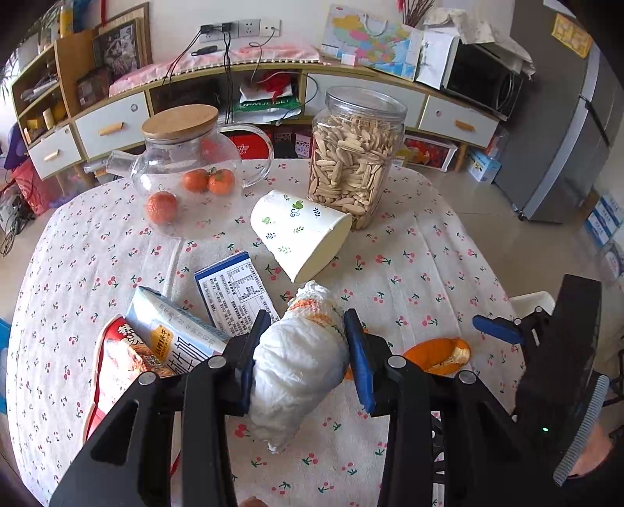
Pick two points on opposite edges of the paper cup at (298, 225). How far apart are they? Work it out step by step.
Physical span ~ 7.1 cm
Edges: (283, 269), (308, 200)
Span in the image = sqrt((308 - 283)**2 + (269 - 200)**2) = 73 px
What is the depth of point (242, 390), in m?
0.069
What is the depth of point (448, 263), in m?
0.268
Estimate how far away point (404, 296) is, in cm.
23.8
